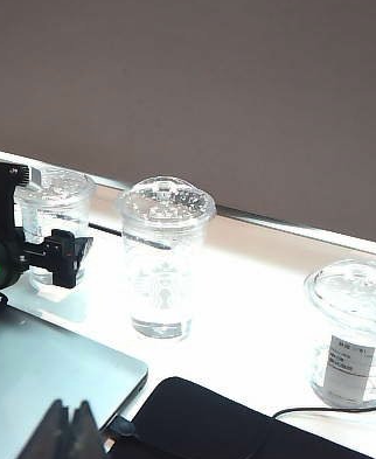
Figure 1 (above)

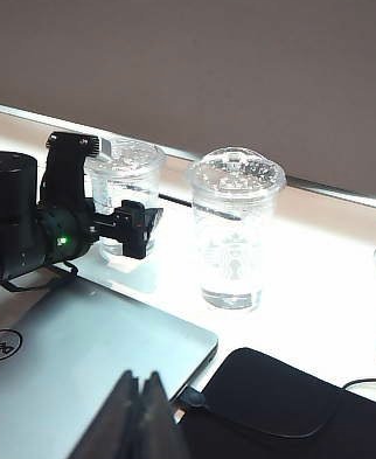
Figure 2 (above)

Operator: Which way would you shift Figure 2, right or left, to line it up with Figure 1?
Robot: left
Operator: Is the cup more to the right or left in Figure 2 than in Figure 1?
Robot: right
